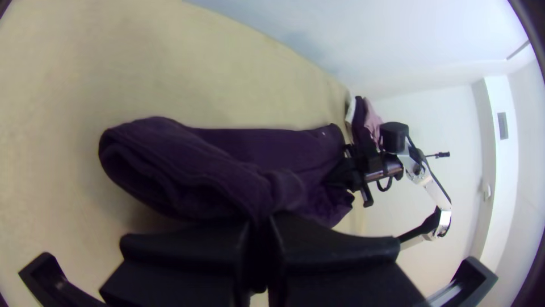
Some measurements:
**distance from camera to the spot at (305, 150) (cm)? Roughly is fine. Write numbers in words.**
Thirty-five centimetres

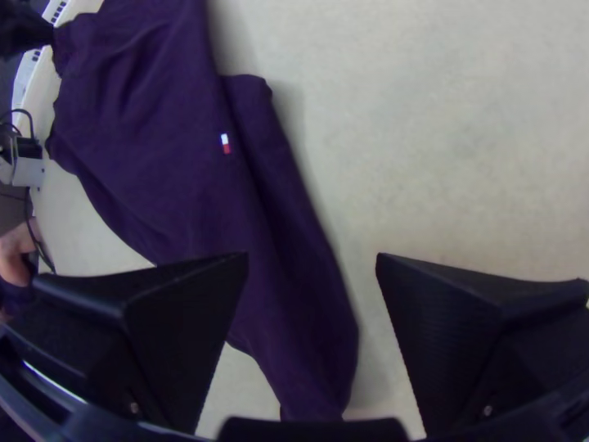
**distance from camera to the spot at (168, 188) (cm)? Roughly is fine. Write numbers in words.**
Seventeen centimetres

